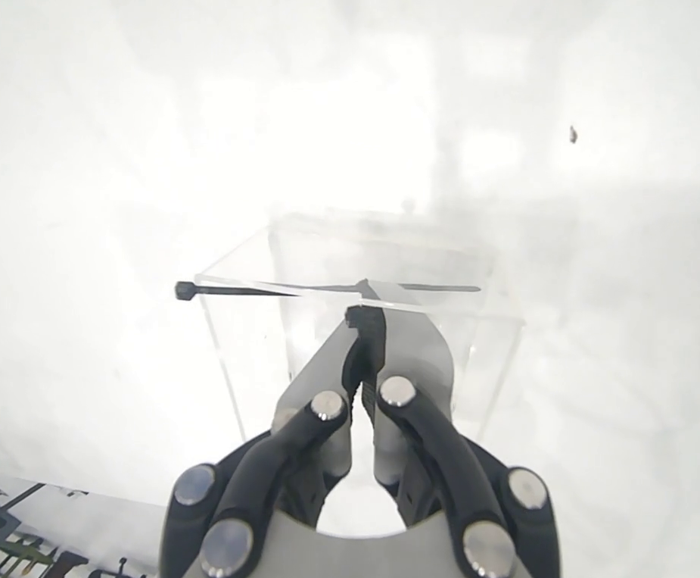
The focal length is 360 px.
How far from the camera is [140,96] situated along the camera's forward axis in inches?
4.88

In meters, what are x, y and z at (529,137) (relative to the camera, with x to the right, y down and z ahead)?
(0.053, -0.044, 0.100)

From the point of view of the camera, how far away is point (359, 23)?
0.10 m

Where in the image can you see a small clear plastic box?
(324,254)

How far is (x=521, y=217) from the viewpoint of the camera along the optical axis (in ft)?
0.36

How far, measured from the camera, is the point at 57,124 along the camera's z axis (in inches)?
5.40

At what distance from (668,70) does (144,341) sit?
23.8 cm

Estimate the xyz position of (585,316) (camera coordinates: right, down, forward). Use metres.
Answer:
(0.089, 0.011, 0.122)

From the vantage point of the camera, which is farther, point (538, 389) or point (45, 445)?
point (45, 445)

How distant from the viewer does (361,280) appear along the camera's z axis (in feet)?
0.46

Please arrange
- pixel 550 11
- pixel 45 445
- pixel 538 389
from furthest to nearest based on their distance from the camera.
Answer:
pixel 45 445 > pixel 538 389 > pixel 550 11

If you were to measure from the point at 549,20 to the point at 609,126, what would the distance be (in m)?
0.03

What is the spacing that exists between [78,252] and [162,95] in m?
0.10

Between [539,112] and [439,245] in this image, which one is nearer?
[539,112]

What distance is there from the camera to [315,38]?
10.2 cm

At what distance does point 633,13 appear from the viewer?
0.08m

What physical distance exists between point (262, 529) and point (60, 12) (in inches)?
6.23

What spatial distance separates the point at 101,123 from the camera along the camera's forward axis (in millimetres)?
133

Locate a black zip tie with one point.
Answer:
(233,291)
